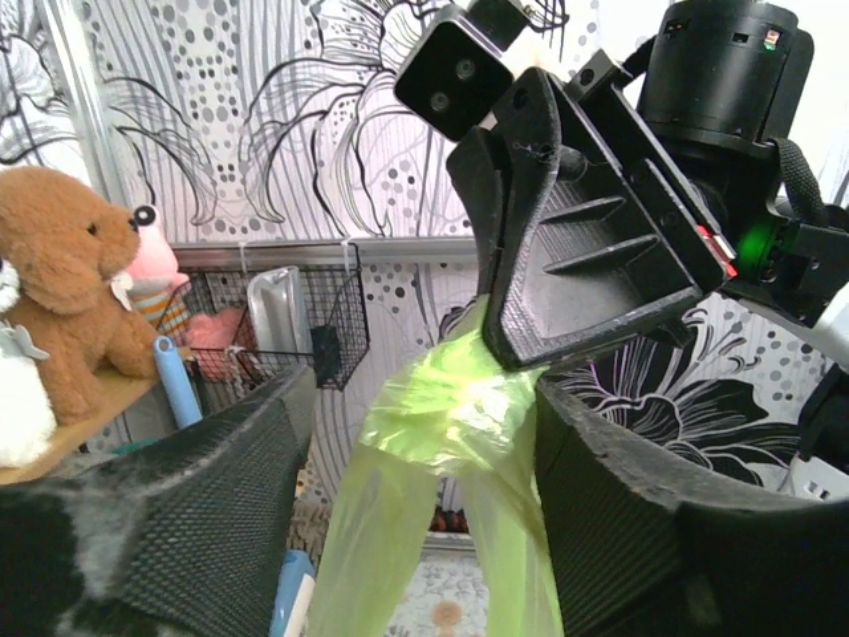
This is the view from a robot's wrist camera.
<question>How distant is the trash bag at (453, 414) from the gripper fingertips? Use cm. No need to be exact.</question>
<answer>2 centimeters</answer>
